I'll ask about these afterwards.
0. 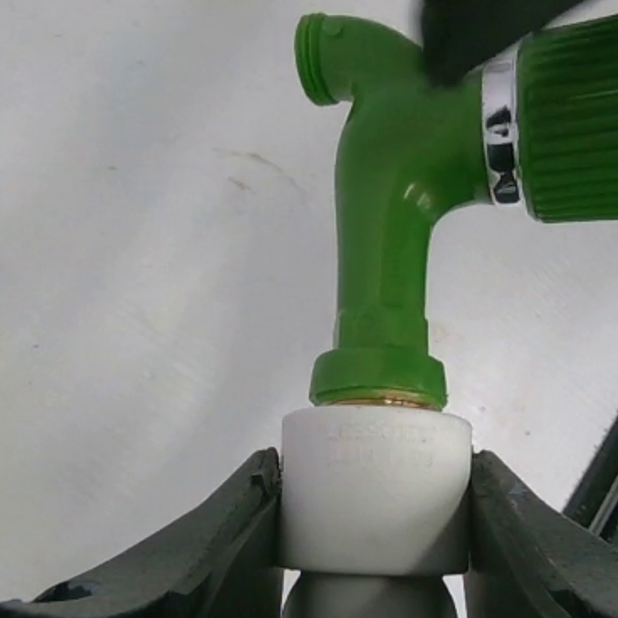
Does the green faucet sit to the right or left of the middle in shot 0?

right

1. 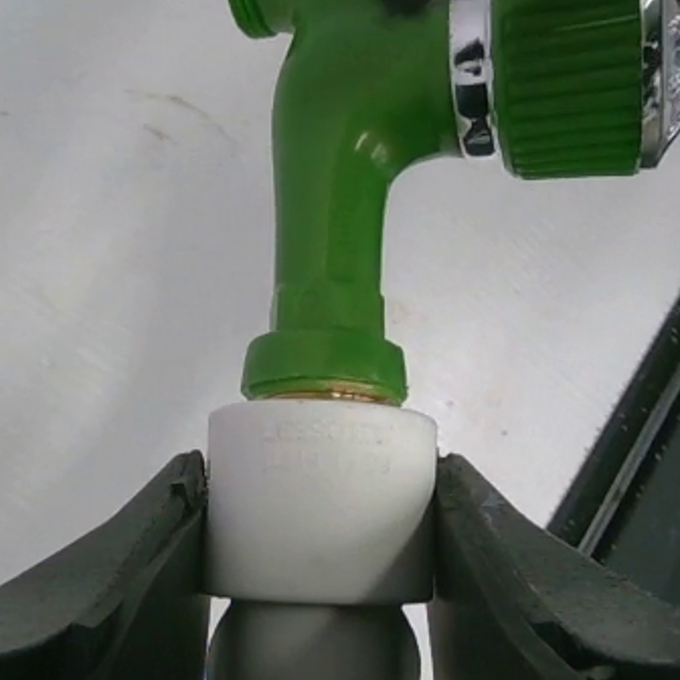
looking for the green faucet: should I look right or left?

right

